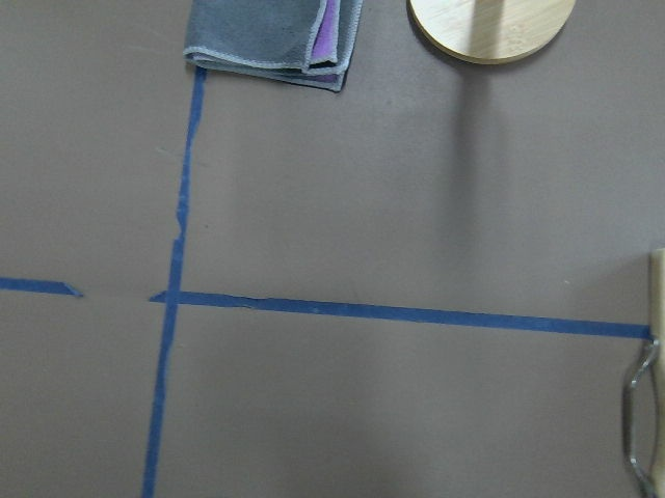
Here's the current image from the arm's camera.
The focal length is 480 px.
Q1. i need the depth for the spot at pixel [243, 359]
Roughly is fine. Write numbers in words.
A1. Thirty-seven centimetres

Q2. I want to know how far the spot at pixel [589, 20] is from the camera. Roughly is fine. Write numbers in words.
A2. Thirty-eight centimetres

Q3. Estimate depth: the spot at pixel [392, 127]. Roughly is fine. Write numbers in words.
A3. Thirty-eight centimetres

Q4. distance camera the spot at pixel [128, 236]
Roughly is fine. Write numbers in words.
A4. Thirty-eight centimetres

Q5. From this vantage point, how far off is the spot at pixel [635, 71]? Roughly is fine. Write numbers in words.
A5. Thirty-seven centimetres

Q6. Work out how far the spot at pixel [243, 359] is from the spot at pixel [128, 236]. Roughly is fine. Write numbers in words.
A6. Fourteen centimetres

Q7. Please tell me the depth of the spot at pixel [76, 305] as seen from the camera. Roughly is fine. Write numbers in words.
A7. Thirty-eight centimetres

